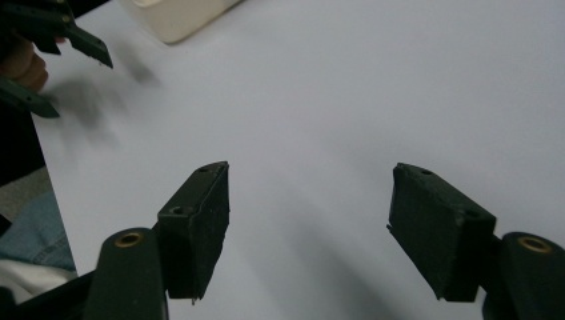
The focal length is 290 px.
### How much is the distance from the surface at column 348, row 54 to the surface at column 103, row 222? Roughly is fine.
The distance is about 23 centimeters.

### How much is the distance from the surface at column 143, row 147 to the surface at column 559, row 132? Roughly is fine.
The distance is about 28 centimeters.

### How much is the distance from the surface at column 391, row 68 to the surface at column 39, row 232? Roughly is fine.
The distance is about 42 centimeters.

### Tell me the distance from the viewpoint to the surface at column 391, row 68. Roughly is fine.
Close to 22 centimeters.

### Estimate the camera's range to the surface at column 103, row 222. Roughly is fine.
Depth: 21 centimeters.

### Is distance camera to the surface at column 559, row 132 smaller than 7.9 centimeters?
No

